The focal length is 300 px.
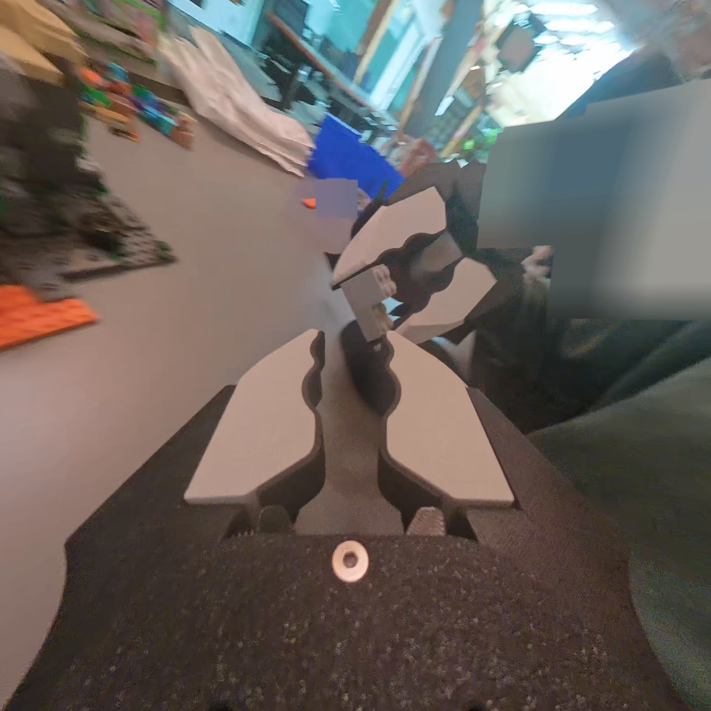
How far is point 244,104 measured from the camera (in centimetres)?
45.1

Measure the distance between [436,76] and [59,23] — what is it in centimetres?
107.5

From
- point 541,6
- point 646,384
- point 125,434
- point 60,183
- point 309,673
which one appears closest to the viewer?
point 309,673

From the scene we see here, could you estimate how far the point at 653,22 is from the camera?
3104 mm

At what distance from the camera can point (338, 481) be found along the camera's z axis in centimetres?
20.3

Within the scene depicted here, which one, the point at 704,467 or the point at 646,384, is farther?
the point at 646,384

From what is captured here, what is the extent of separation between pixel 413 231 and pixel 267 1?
7138 mm

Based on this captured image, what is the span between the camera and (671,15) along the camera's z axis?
303.3 centimetres

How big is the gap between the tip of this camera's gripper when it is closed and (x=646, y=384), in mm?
325

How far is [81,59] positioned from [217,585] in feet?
0.88

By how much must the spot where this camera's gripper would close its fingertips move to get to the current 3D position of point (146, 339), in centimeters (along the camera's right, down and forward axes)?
(-12.8, -0.1, 4.1)

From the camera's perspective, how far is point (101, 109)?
288 millimetres

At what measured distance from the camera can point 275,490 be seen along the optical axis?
0.211 feet

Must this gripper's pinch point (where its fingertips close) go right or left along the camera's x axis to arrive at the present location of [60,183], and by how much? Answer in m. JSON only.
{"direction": "left", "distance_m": 0.207}

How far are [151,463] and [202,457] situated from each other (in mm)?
11

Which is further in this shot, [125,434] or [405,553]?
[125,434]

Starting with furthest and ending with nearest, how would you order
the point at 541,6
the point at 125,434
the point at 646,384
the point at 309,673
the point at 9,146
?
the point at 541,6, the point at 646,384, the point at 9,146, the point at 125,434, the point at 309,673

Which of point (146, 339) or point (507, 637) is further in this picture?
point (146, 339)

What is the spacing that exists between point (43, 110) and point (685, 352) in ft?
1.68

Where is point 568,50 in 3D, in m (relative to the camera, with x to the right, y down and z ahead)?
(2.925, -4.193, 4.102)

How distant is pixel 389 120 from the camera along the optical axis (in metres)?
3.86

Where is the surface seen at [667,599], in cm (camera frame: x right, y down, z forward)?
(16.5, 12.9, 15.8)

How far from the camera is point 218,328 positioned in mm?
222

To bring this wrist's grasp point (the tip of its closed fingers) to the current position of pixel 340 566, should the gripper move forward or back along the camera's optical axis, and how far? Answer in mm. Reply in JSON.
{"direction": "back", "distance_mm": 93}

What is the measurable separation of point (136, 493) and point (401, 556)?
0.179 ft

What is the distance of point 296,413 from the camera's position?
3.26 inches

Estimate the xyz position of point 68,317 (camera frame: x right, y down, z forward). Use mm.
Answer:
(-154, -20, 160)
